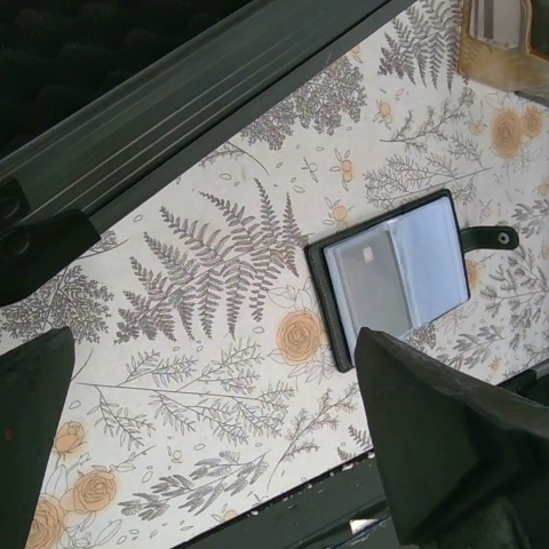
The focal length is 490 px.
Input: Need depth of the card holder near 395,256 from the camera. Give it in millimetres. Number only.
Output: 389
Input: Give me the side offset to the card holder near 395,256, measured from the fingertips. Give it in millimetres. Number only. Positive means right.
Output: 137
